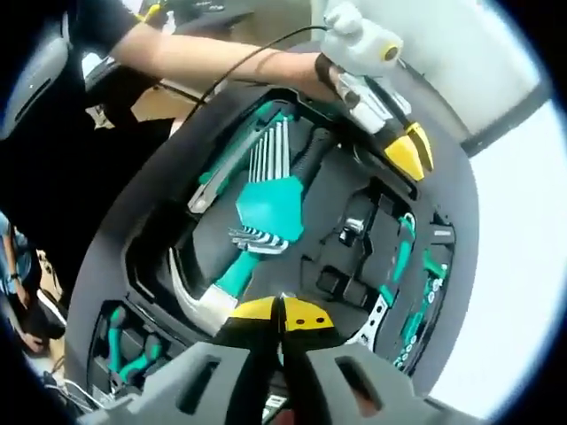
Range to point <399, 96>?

16.5 centimetres

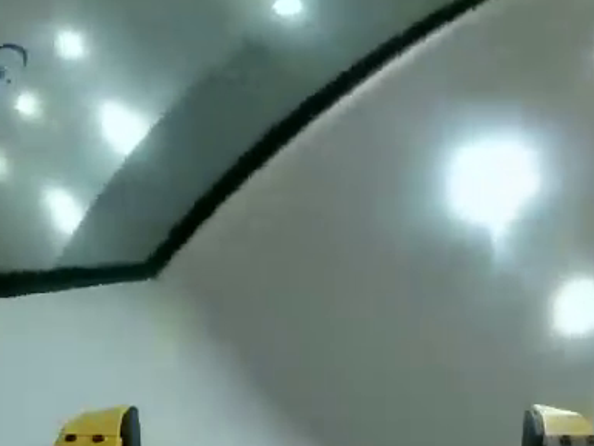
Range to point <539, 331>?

94.4 centimetres

